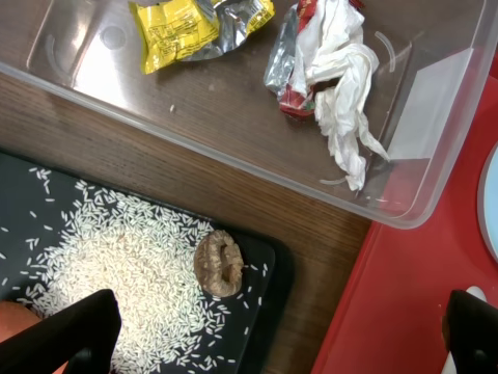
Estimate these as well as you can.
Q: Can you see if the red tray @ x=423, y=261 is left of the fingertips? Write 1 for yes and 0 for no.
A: 0
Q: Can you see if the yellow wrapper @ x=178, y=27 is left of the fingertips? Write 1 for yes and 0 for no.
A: 1
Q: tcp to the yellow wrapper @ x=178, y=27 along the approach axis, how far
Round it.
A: 21 centimetres more.
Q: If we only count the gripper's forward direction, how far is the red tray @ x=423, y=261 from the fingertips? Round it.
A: 18 centimetres in the pointing direction.
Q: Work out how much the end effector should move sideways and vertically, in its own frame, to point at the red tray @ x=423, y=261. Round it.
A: You'd move 13 centimetres to the right and 12 centimetres down.
